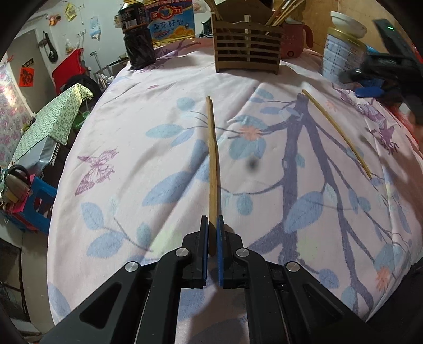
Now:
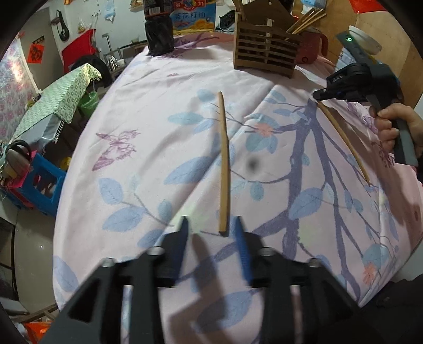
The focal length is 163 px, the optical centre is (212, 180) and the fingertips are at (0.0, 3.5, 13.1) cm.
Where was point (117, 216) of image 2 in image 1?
[99, 242]
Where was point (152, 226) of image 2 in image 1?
[132, 252]
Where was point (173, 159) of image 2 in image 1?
[151, 177]
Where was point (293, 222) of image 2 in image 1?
[291, 236]
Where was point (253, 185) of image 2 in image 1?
[239, 198]
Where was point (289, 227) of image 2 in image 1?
[285, 242]
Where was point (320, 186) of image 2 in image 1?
[319, 188]
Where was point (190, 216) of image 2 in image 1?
[170, 239]
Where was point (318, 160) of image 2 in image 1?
[314, 159]
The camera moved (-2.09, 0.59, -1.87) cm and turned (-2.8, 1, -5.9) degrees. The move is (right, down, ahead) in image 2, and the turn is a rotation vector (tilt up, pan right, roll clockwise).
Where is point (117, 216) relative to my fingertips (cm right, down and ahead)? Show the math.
Same point in image 1: (99, 242)
Lens distortion: too large to triangulate
Estimated depth ≈ 13.8 cm
Right of the camera ≈ -9.3 cm
Down from the camera ≈ 3.5 cm
Offset = (right, down, depth) - fingertips = (-9.3, 3.5, 13.8) - (0.0, 3.5, 13.1) = (-9.3, 0.0, 0.7) cm
Would closing now pinch that exact spot? no
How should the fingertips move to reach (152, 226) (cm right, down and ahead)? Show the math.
Same point in image 1: (132, 252)
Lens distortion: too large to triangulate
Estimated depth ≈ 13.6 cm
Right of the camera ≈ -5.5 cm
Down from the camera ≈ 4.2 cm
Offset = (right, down, depth) - fingertips = (-5.5, 4.2, 13.6) - (0.0, 3.5, 13.1) = (-5.5, 0.7, 0.5) cm
Would closing now pinch that exact spot? no
